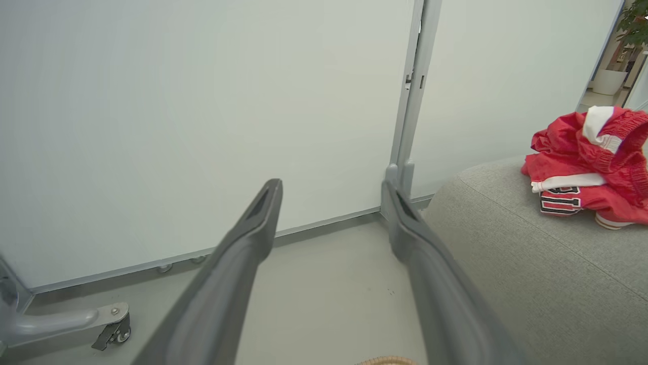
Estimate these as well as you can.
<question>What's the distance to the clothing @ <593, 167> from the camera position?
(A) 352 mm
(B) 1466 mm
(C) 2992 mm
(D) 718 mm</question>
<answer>A</answer>
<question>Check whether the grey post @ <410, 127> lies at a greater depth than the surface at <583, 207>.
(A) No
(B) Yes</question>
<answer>B</answer>
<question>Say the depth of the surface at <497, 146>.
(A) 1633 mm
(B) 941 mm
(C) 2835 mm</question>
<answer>B</answer>
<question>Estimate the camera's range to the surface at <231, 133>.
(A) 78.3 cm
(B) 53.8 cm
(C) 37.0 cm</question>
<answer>B</answer>
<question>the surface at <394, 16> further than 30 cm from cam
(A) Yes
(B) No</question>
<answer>A</answer>
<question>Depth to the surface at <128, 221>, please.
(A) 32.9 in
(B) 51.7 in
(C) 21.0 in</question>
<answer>C</answer>
